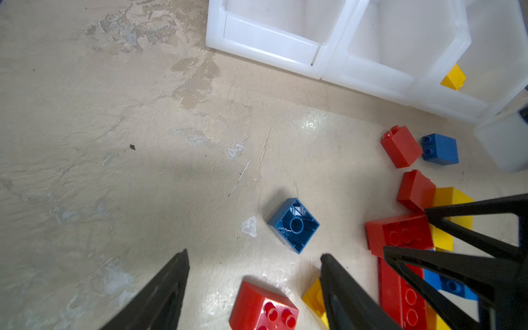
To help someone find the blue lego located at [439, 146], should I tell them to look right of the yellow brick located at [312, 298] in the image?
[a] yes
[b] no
a

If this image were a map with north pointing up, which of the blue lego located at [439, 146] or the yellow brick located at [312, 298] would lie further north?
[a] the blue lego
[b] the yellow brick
a

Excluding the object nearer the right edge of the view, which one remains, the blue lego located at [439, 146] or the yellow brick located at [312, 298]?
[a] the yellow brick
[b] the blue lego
a

